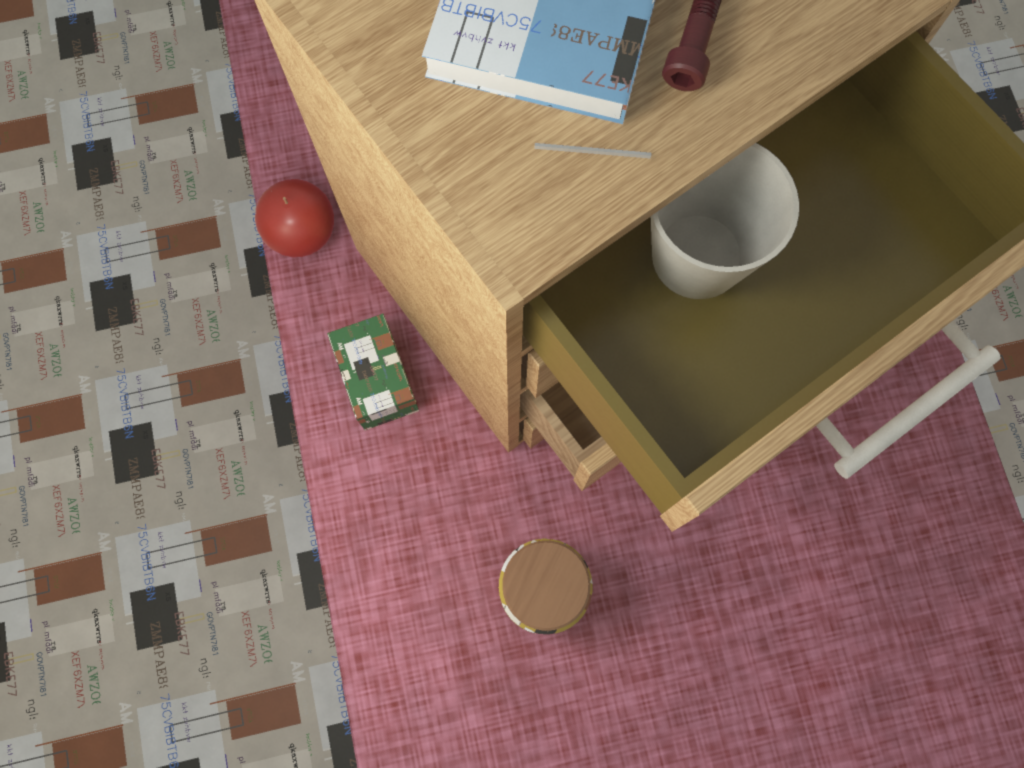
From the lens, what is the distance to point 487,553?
2.956 ft

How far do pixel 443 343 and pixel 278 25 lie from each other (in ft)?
1.080

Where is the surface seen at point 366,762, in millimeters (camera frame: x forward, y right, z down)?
(855, -131, 340)

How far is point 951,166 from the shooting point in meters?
0.627

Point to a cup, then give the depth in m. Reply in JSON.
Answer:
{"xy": [725, 225], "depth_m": 0.629}

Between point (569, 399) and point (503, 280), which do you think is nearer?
point (503, 280)

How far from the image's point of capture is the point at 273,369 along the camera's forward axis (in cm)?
170.6

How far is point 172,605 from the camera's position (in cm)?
160.3

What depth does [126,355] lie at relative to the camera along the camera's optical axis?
1713mm

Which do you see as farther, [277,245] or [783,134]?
[277,245]

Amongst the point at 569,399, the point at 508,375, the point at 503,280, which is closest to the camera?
the point at 503,280

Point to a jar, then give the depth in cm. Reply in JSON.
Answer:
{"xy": [545, 586], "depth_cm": 78.7}

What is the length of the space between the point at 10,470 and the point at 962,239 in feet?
5.190

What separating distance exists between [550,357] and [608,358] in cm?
4.5

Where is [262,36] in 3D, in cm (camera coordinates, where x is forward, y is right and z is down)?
(104.0, -27.3, -38.0)

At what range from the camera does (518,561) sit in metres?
0.792

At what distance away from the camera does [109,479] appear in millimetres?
1657

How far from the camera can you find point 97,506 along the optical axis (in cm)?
164.5

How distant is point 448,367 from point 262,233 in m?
0.224
